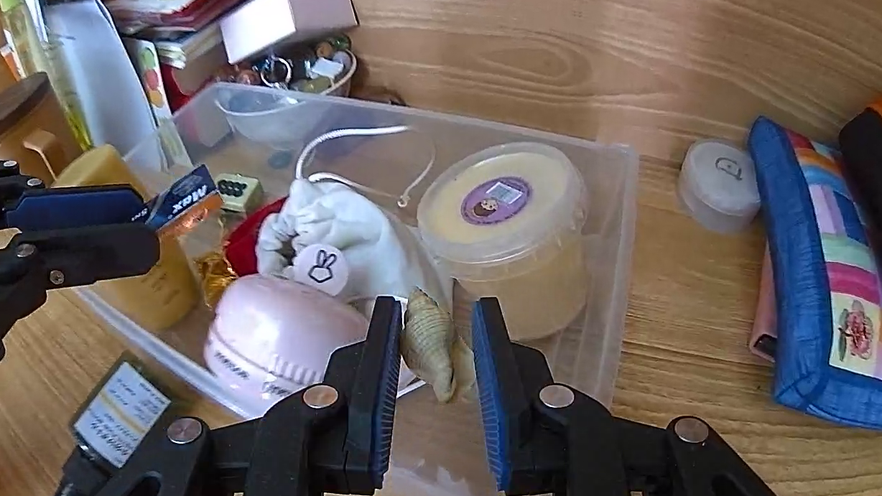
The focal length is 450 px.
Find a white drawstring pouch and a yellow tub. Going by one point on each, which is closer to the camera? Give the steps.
White drawstring pouch: at (353, 230), depth ≈ 18.9 cm
Yellow tub: at (504, 230), depth ≈ 15.8 cm
Comparison: 15.8 < 18.9
Closer to the camera: yellow tub
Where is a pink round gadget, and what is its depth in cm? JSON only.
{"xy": [281, 337], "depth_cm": 12.7}
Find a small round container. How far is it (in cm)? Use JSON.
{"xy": [720, 179], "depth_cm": 24.2}
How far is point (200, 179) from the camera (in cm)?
14.9
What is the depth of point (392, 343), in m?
0.10
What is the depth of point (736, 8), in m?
0.21
